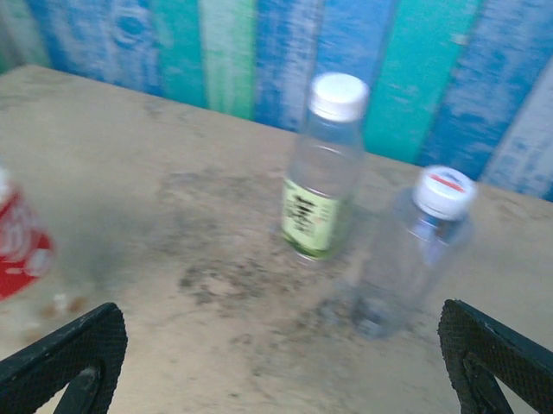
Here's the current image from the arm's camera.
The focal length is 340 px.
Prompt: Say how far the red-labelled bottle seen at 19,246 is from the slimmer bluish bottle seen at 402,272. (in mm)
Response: About 262 millimeters, straight-line.

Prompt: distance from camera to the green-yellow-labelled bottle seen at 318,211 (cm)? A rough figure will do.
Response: It's roughly 30 centimeters from the lens.

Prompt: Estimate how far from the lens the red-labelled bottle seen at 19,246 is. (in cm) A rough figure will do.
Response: Roughly 22 centimeters.

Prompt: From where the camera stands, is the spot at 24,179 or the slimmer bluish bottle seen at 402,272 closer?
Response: The slimmer bluish bottle seen at 402,272 is closest.

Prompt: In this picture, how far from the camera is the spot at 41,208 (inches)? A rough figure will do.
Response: 17 inches from the camera.

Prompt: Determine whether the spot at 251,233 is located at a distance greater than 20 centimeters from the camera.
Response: Yes.

